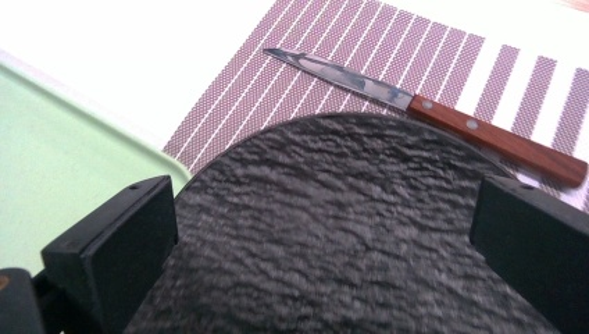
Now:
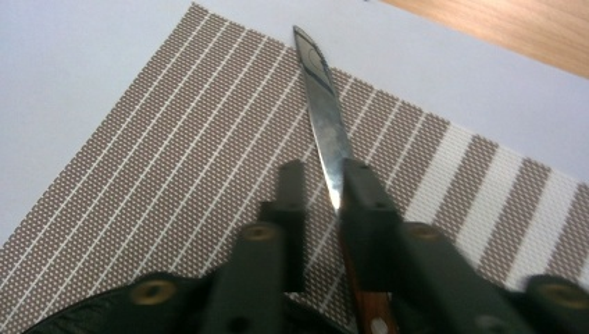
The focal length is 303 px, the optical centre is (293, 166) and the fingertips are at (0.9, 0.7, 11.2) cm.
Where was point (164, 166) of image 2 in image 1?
[285, 79]
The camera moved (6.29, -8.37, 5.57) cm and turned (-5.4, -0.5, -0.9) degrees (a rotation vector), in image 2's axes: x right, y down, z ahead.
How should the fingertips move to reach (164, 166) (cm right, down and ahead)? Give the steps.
Same point in image 1: (285, 79)
Lens distortion: small
With the camera's turn undone = (285, 79) rotated by (5.4, 0.5, 0.9) degrees = (289, 47)
Shift in x = 289 - 164 = 125 px
Pixels from centre = 289 - 293 = -4 px
Depth = (focal length · move right - pixels from centre · move ahead) / shift = (303 · 6.29 - (-4) · 5.57) / 125 = (1905.87 - (-22.28)) / 125 = 1928.15 / 125 = 15.4 cm
Right of the camera = (x - centre x) · depth / focal length = (164 - 293) · 15.4 / 303 = -6.6 cm
Down from the camera = (y - centre y) · depth / focal length = (166 - 166) · 15.4 / 303 = 0.0 cm
Offset = (right, down, depth) - fingertips = (-6.6, 0.0, 15.4) - (0.9, 0.7, 11.2) = (-7.5, -0.7, 4.2) cm
If I closed now, would that point be between the fingertips? no
